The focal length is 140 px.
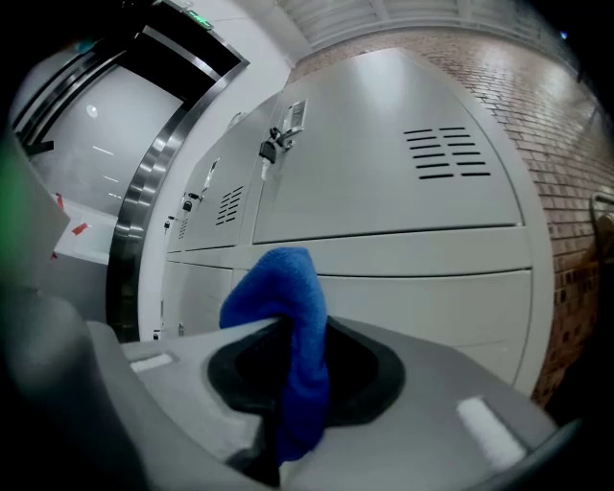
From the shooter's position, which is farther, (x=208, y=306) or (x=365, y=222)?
(x=208, y=306)

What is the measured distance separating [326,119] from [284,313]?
0.231 m

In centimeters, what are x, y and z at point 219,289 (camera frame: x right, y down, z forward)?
(-12.9, 6.6, 18.8)

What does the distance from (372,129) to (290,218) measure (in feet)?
0.426

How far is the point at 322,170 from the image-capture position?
0.141 m

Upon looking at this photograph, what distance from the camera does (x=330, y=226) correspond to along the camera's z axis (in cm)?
12.2

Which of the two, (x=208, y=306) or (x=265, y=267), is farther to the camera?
(x=208, y=306)

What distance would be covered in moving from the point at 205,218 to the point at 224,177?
0.317ft

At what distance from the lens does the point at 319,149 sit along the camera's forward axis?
0.151 metres

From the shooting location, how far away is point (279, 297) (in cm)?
9.7

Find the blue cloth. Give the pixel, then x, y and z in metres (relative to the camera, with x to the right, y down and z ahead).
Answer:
(308, 331), at (0.001, 0.057, 0.086)

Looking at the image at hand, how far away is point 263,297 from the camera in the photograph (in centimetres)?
9.8

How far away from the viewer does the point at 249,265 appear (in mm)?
163

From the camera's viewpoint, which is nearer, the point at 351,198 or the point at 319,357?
the point at 319,357

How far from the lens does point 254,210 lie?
18.3 cm

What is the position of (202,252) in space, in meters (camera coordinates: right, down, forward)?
(-0.202, 0.016, 0.244)

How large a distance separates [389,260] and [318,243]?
0.191 feet

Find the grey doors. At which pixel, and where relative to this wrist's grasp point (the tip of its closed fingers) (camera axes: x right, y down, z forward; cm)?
(403, 183), offset (8.3, -10.1, -0.9)

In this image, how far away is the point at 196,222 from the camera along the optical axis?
0.306 m
